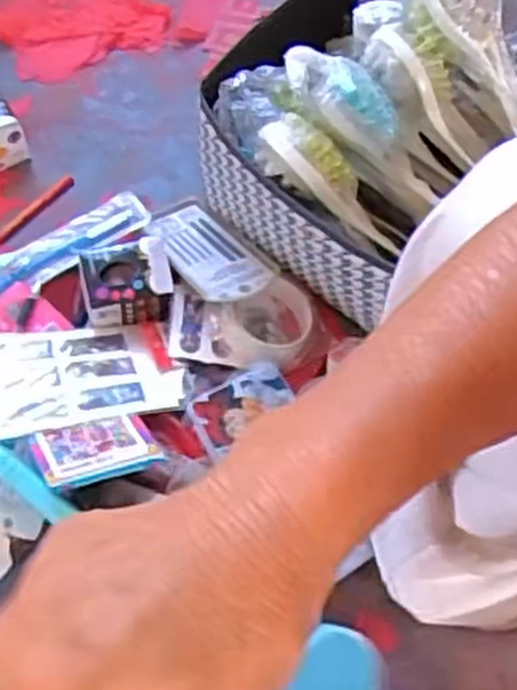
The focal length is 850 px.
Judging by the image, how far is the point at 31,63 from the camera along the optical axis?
0.989m

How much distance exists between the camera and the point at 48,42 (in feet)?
3.281

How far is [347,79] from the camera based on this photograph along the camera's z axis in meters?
0.686

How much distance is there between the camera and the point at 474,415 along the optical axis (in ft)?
0.904

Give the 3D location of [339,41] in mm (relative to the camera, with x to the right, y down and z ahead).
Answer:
(85, -315, 843)

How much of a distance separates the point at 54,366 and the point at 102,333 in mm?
60

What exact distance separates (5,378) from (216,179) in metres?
0.257

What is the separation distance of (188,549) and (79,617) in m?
0.032

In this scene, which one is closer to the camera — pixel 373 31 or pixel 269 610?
pixel 269 610

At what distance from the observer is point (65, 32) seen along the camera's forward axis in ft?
3.299

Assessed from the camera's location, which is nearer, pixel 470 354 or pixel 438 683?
pixel 470 354

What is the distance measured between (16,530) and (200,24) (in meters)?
0.641

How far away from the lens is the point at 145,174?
94.4cm

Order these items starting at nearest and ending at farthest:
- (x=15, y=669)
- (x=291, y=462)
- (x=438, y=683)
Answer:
(x=15, y=669), (x=291, y=462), (x=438, y=683)

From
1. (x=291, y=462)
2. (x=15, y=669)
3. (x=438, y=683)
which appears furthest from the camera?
(x=438, y=683)

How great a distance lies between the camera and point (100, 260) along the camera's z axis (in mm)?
790

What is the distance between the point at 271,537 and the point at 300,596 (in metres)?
0.016

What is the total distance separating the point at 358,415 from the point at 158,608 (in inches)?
3.03

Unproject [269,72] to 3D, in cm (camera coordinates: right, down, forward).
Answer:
(1.0, -24.4, 73.3)

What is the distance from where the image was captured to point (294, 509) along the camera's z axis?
0.825 feet

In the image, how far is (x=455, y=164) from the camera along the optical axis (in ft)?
2.529

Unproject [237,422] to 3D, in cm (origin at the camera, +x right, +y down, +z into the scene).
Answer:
(-1.8, 6.1, 74.0)

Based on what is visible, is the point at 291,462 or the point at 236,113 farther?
the point at 236,113
